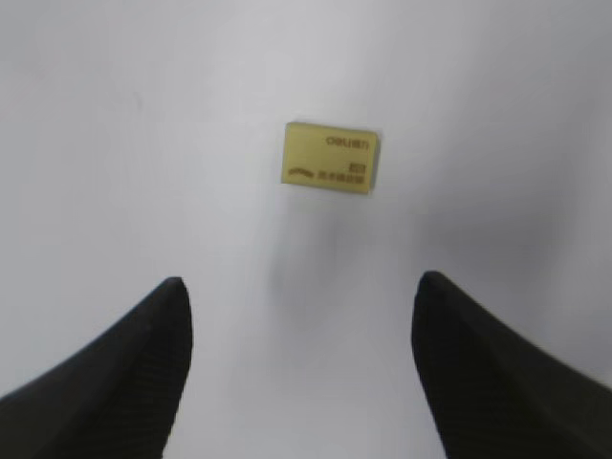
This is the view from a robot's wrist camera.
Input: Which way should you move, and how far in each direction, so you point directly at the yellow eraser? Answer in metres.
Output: 0.009 to the right, 0.024 up
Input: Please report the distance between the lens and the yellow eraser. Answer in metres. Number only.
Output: 0.160
